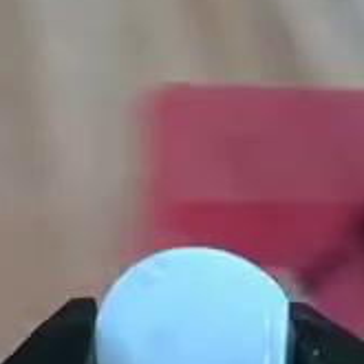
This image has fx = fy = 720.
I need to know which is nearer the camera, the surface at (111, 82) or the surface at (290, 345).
surface at (290, 345)

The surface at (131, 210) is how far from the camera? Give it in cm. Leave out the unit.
34.3

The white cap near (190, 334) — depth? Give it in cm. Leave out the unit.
8.9

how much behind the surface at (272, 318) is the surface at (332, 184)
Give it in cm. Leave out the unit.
27.1

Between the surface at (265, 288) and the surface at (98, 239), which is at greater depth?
surface at (98, 239)

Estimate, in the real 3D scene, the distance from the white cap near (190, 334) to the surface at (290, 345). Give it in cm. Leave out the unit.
1.2

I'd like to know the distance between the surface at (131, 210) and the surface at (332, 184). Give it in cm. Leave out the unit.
10.1

